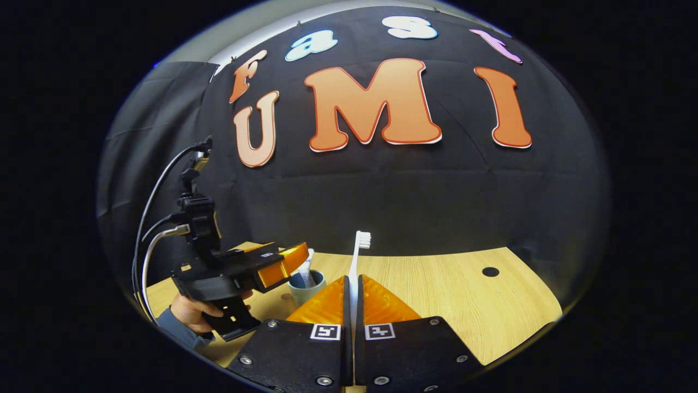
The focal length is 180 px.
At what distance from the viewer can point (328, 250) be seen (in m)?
0.586

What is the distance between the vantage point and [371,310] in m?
0.086

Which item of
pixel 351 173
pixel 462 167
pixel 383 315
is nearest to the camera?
pixel 383 315

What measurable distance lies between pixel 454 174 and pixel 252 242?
869 mm

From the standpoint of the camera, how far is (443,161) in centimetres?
37.7

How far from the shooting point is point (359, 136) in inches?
16.65

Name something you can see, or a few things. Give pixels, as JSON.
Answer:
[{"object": "toothbrush", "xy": [356, 256]}, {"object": "toothpaste", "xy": [306, 271]}]

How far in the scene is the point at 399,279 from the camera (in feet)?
1.297

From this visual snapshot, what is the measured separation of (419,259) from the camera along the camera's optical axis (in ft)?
1.553

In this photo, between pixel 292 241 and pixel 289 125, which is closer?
pixel 289 125

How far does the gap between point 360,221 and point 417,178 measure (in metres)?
0.215

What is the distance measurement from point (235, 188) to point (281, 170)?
1.031ft

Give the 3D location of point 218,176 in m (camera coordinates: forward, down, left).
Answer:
(0.656, -0.134, 0.631)

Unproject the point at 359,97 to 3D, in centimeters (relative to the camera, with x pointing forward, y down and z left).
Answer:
(38.3, -30.8, -2.4)

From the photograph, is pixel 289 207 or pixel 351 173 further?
pixel 289 207

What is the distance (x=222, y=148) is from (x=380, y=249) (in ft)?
2.715

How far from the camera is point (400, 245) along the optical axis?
49.7 centimetres

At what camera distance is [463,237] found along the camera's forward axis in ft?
1.400
